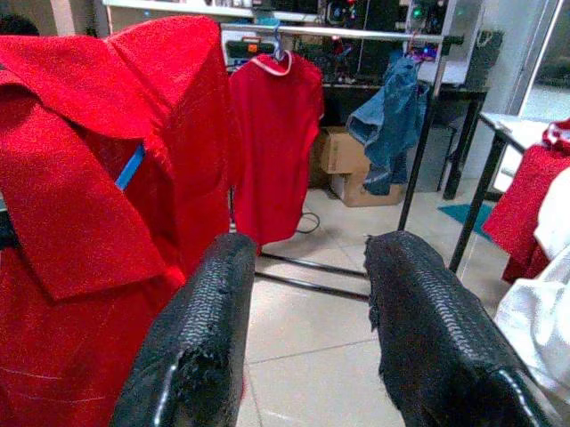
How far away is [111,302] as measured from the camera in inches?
10.07

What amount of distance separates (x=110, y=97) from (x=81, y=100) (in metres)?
0.027

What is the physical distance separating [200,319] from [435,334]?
0.041 metres

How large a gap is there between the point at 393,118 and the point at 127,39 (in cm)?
81.5

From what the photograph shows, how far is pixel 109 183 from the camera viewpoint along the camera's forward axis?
0.233 metres

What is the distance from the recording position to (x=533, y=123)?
0.826 meters

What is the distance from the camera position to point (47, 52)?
25.6 cm

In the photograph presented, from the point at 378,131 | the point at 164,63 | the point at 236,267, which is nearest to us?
the point at 236,267

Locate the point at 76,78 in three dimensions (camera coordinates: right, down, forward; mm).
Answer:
(-153, -96, 262)

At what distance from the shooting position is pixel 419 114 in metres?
1.083

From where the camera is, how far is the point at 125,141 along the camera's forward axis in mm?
272

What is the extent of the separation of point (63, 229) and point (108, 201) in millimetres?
30

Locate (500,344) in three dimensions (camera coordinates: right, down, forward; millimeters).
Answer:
(35, 22, 59)

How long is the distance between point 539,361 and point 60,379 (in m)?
0.456

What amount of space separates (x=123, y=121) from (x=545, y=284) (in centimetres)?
43.6

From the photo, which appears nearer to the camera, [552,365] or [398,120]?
[552,365]

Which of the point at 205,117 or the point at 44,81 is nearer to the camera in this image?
the point at 44,81

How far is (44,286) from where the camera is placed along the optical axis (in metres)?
0.227

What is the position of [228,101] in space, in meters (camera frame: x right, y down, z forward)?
(-0.064, -0.122, 0.404)

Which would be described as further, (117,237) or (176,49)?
(176,49)

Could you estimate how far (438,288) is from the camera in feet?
0.226

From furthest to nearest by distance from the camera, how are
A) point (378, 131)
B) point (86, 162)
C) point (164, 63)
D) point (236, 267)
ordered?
point (378, 131), point (164, 63), point (86, 162), point (236, 267)

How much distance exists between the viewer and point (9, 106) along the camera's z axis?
213mm
